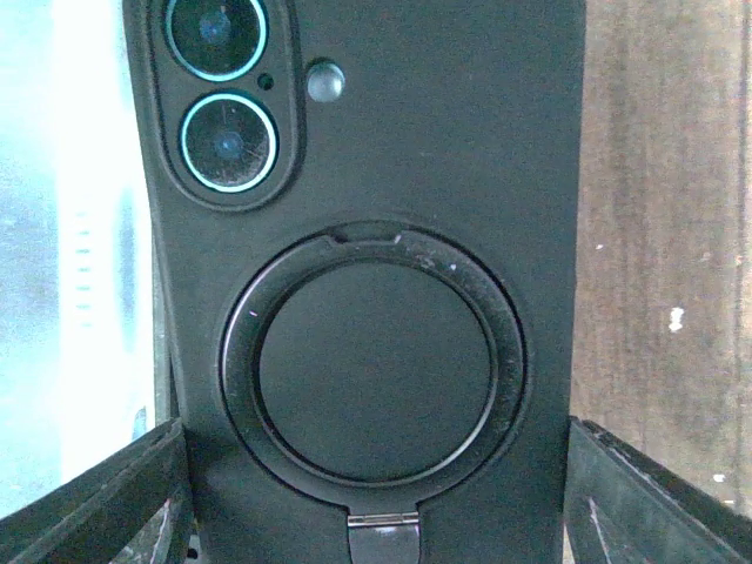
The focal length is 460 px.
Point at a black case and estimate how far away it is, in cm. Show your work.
Position in the image: (424, 187)
Edges: (163, 282), (573, 282)
Span in pixels = 573 - 163 = 410 px
Actual span ≈ 7.3 cm
Depth = focal length · actual span / span in pixels = 460 · 7.3 / 410 = 8.2 cm
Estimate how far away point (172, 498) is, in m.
0.081
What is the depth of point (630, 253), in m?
0.179
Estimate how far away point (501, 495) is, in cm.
8.0
